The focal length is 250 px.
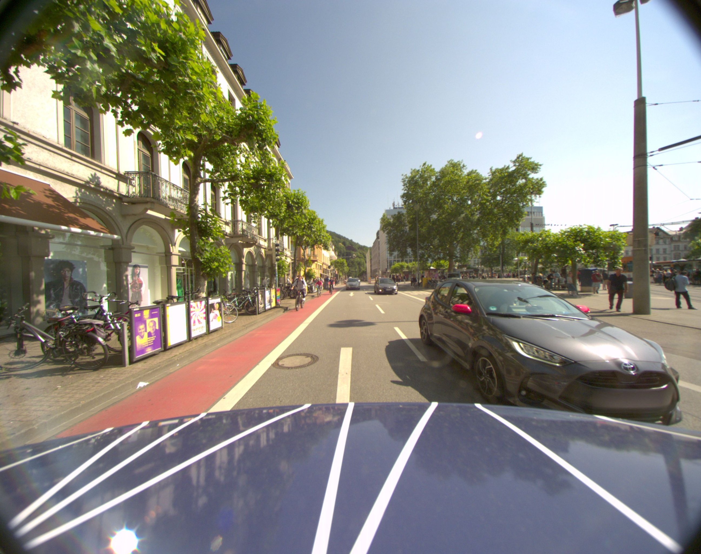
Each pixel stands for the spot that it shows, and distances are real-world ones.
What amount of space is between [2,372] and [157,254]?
308 inches

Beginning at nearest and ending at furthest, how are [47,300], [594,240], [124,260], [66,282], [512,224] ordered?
[47,300]
[66,282]
[124,260]
[594,240]
[512,224]

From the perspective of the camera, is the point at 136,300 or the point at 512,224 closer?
the point at 136,300

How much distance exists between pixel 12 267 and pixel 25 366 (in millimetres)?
3644

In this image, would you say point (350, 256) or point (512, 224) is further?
point (350, 256)

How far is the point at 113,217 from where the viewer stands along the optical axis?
343 inches

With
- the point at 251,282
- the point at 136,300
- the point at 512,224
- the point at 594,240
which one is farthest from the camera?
the point at 512,224

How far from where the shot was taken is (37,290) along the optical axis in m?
6.55

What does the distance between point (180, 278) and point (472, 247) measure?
1460 inches

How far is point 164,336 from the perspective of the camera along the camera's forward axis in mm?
5099

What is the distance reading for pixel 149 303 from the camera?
1138 cm

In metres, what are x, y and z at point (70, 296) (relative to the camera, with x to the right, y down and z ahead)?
(-9.10, 0.55, 7.97)

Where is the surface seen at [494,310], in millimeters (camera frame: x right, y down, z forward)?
(2984, 648, 5140)

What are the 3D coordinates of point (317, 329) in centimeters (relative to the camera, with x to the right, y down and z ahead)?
(-113, 163, 815)

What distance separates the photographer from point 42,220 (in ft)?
17.4

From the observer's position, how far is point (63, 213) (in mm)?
6121

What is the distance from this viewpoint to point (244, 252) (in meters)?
19.2

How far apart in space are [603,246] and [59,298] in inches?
1051

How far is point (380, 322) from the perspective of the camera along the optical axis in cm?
959

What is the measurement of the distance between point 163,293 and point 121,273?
8.54ft

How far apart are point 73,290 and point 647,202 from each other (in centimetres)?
2040

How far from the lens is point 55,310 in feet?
24.7
